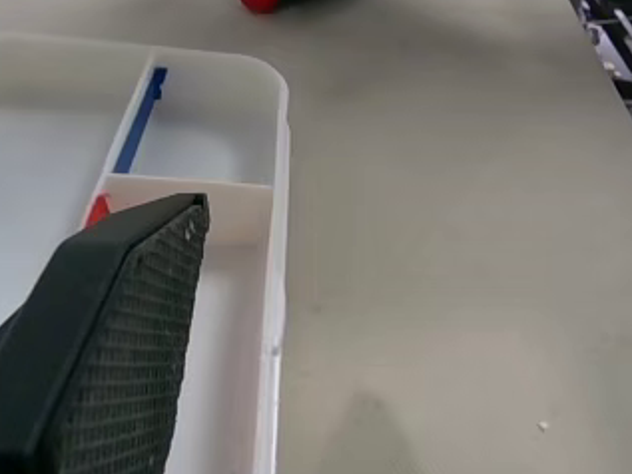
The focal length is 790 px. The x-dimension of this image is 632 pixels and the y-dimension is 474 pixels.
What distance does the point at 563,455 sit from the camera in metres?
0.153

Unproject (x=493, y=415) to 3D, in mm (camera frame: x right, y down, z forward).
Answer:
(36, 36, 159)

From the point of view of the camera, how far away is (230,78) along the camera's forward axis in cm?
22.9

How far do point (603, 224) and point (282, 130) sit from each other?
0.093 m

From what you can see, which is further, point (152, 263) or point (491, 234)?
point (491, 234)

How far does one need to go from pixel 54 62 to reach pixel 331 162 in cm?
8.2

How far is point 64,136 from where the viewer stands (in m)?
0.215

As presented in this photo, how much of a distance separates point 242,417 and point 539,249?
9.3 cm

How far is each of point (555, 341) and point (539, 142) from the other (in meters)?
0.088

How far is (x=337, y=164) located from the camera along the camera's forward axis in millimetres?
222

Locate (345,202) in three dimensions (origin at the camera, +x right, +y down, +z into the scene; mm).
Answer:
(8, -9, 208)

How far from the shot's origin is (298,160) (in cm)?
22.1

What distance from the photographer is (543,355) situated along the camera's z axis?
173mm

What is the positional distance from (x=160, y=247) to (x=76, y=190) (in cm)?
12.0

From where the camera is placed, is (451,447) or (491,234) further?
(491,234)

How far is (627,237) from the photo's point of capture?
0.693 feet

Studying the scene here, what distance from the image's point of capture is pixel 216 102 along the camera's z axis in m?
0.232

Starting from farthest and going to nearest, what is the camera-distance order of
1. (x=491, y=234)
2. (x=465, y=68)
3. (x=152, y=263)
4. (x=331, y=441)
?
(x=465, y=68)
(x=491, y=234)
(x=331, y=441)
(x=152, y=263)

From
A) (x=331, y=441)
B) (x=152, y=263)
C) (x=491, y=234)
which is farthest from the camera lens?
(x=491, y=234)

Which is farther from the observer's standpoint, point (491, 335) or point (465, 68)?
point (465, 68)

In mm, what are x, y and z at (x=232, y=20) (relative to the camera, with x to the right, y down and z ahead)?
(-31, -80, 286)

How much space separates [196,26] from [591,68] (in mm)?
149

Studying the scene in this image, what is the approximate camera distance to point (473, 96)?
26.3cm
